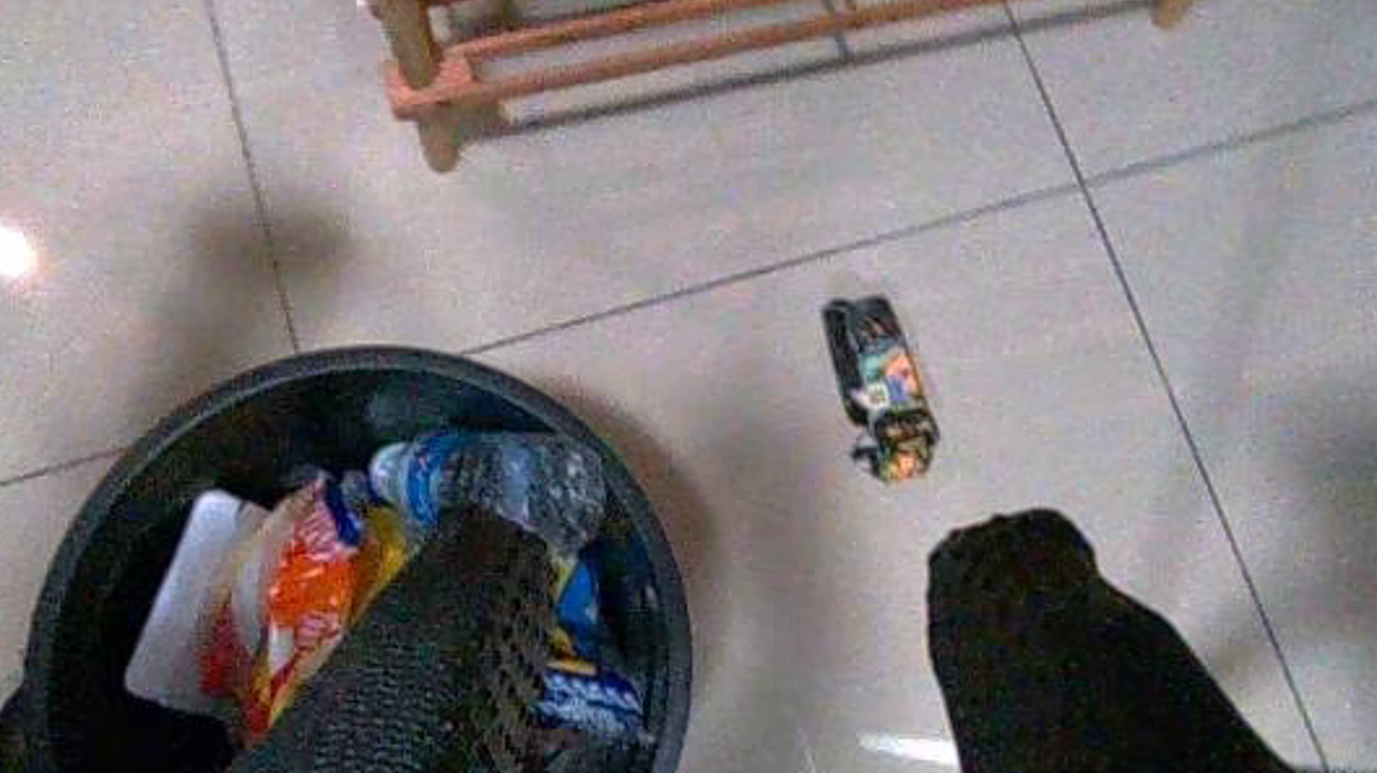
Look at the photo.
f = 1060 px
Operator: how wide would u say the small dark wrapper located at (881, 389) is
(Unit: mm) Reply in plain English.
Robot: The real-world width of the small dark wrapper located at (881, 389) is close to 51mm.
